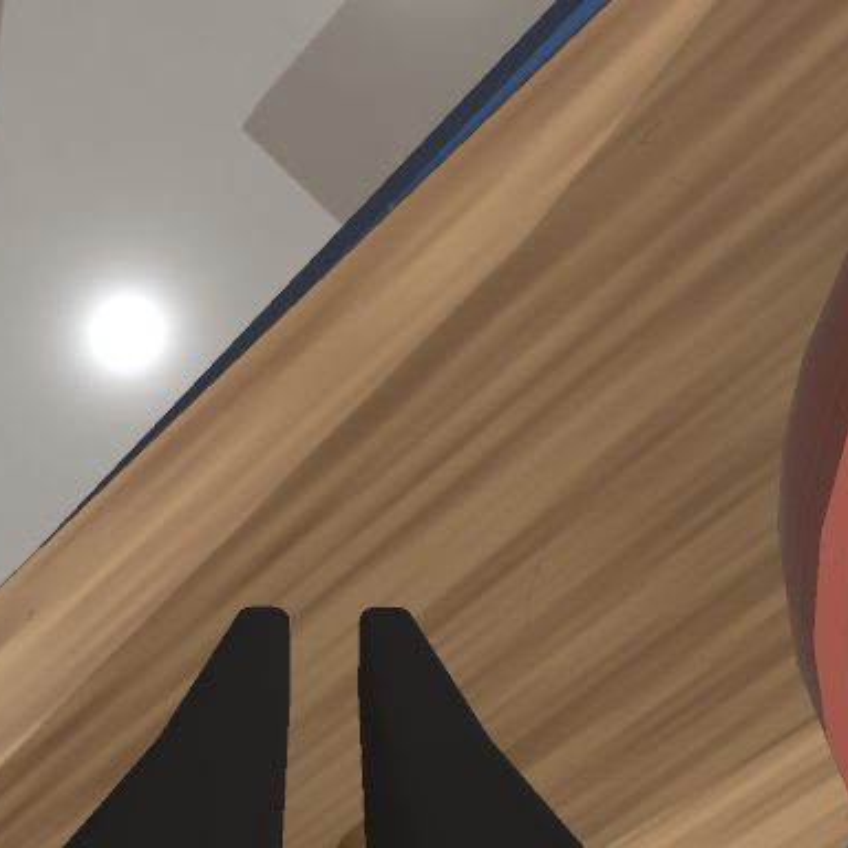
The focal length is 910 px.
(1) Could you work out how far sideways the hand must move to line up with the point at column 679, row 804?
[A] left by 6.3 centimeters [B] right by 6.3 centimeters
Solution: [B]
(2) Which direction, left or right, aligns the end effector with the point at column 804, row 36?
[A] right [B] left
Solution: [A]
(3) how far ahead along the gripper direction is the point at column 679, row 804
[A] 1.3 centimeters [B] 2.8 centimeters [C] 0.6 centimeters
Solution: [B]
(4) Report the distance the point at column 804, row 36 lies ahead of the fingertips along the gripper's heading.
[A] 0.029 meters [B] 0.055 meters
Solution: [A]
